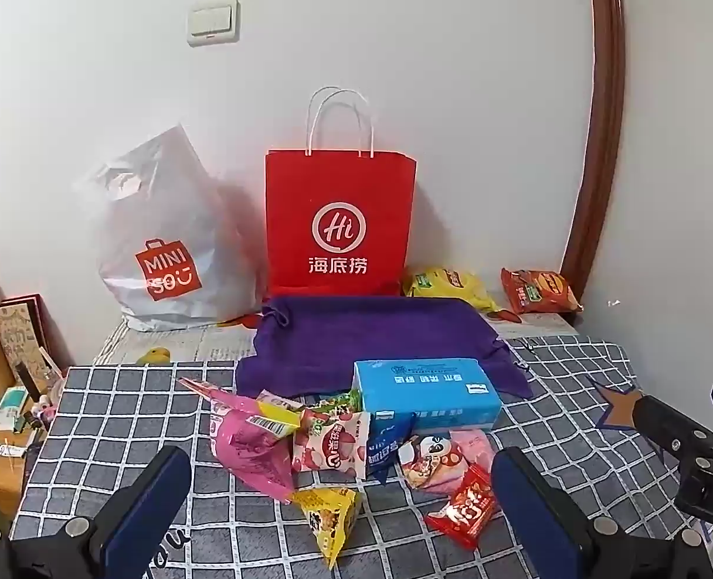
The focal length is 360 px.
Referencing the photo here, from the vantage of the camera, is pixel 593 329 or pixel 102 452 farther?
pixel 593 329

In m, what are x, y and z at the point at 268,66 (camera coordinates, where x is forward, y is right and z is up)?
(0.520, -0.142, 0.390)

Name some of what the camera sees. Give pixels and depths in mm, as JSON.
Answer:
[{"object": "blue box", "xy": [427, 392], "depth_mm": 363}, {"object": "snacks", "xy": [343, 448], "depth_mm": 321}, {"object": "yellow packet", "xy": [326, 516], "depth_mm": 231}, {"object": "checked cloth", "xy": [125, 409], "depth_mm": 362}]

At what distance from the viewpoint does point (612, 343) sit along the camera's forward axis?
1.997 ft

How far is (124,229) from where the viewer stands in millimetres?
447

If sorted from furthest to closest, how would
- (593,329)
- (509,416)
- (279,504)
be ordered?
(593,329), (509,416), (279,504)

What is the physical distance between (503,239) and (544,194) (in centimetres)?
14.9

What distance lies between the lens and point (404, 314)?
0.621 meters

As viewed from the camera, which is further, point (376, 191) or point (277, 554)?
point (376, 191)

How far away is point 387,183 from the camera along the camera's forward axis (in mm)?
540

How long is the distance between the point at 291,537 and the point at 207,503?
0.292 ft

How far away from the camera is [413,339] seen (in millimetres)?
554

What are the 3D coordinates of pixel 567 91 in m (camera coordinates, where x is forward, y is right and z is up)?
(0.605, 0.457, 0.454)

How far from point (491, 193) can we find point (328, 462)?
612 mm

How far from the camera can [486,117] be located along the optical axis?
621 millimetres

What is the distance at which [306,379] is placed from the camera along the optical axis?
0.411 metres

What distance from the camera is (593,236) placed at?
715mm

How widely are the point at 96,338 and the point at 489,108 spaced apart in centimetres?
97.9
